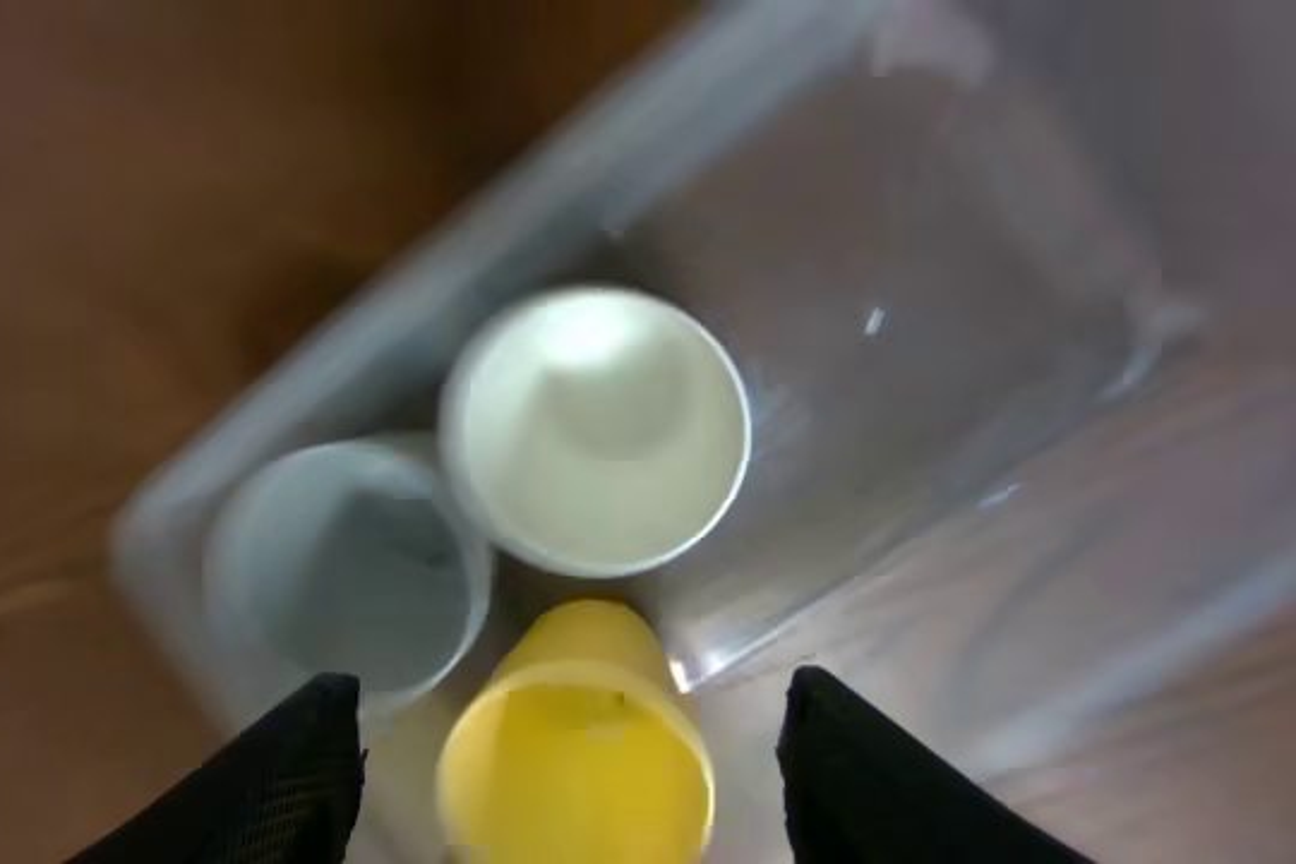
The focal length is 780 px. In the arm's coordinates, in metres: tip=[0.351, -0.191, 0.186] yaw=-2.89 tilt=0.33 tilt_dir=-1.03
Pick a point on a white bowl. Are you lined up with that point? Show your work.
White bowl: at (591, 399)
Going straight down, the gripper lands at: (591, 504)
Error right in the image ≈ 0.000 m
Error up in the image ≈ 0.027 m
Image right, in the arm's axes = (cos(yaw), sin(yaw)) = (cos(-2.89), sin(-2.89)) = (-0.969, -0.249)
Image up, in the arm's axes = (-sin(yaw), cos(yaw)) = (0.249, -0.969)
Move = error right × image right + error up × image up = 0.000 × (-0.969, -0.249) + 0.027 × (0.249, -0.969) = (0.007, -0.026) m
New position = tip + move = (0.351, -0.191) + (0.007, -0.026) = (0.358, -0.217) m
Distance to move = √(0.007² + (-0.026)²) = 0.027 m
Lined up (within 0.02 m)? 0.027 ≥ 0.02, so no
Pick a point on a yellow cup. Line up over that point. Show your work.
Yellow cup: at (577, 766)
Going straight down, the gripper lands at: (591, 504)
Error right in the image ≈ -0.004 m
Error up in the image ≈ -0.091 m
Image right, in the arm's axes = (cos(yaw), sin(yaw)) = (cos(-2.89), sin(-2.89)) = (-0.969, -0.249)
Image up, in the arm's axes = (-sin(yaw), cos(yaw)) = (0.249, -0.969)
Move = error right × image right + error up × image up = -0.004 × (-0.969, -0.249) + (-0.091) × (0.249, -0.969) = (-0.019, 0.089) m
New position = tip + move = (0.351, -0.191) + (-0.019, 0.089) = (0.332, -0.102) m
Distance to move = √((-0.019)² + 0.089²) = 0.091 m
Lined up before the move (within 0.02 m)? 0.091 ≥ 0.02, so no
